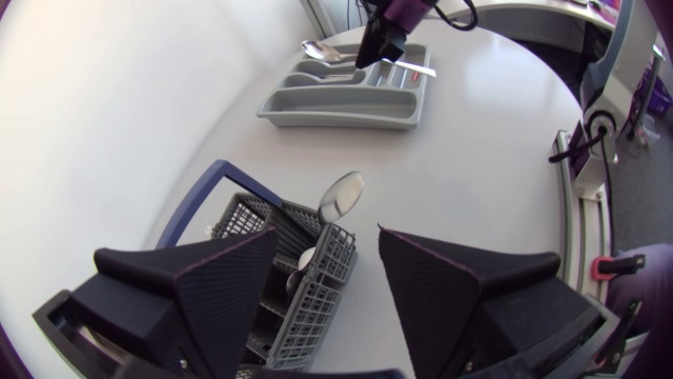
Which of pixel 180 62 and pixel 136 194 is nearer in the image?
pixel 136 194

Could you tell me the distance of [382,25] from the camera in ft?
0.764

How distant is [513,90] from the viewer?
0.351 m

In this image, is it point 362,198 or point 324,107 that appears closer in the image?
point 362,198

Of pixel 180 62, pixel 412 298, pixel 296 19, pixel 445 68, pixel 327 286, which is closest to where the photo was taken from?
pixel 412 298

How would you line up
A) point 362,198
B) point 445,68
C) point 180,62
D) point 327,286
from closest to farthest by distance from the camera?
point 327,286, point 362,198, point 445,68, point 180,62

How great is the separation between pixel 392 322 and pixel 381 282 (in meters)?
0.056

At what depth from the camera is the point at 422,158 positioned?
1.177ft

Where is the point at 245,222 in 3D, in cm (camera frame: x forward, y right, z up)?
(32.1, -11.5, -7.3)

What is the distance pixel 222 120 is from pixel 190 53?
25.6 cm

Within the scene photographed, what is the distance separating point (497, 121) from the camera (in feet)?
1.092

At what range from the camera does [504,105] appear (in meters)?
0.343

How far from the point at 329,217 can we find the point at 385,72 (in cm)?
41.8

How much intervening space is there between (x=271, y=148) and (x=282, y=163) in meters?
0.064

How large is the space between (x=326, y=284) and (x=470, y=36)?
0.692 metres

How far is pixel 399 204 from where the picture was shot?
33.2cm

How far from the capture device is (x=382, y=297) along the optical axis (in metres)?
0.266

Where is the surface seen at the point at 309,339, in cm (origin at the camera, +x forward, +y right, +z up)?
(21.6, -1.9, -18.5)

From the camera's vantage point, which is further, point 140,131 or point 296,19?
point 296,19

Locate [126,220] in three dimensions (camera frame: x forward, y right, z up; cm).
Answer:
(49.1, -56.8, -13.9)

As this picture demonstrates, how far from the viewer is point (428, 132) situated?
0.381 m

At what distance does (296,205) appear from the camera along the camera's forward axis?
247 millimetres

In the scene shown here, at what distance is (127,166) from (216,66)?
0.434 m
